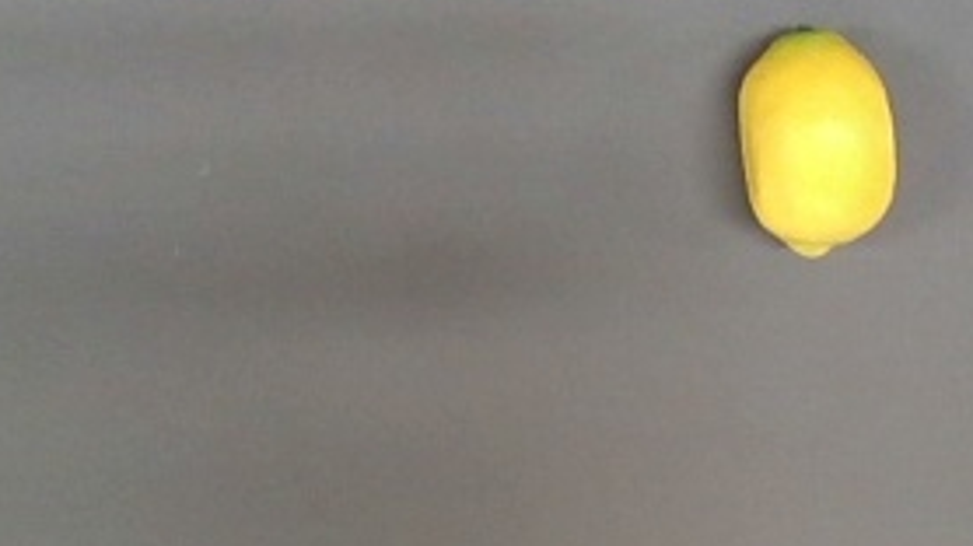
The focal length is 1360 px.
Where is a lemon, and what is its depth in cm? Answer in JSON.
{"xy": [810, 99], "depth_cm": 52.1}
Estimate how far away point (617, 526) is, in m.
0.620
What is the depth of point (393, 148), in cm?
58.2
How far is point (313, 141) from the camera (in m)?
0.582
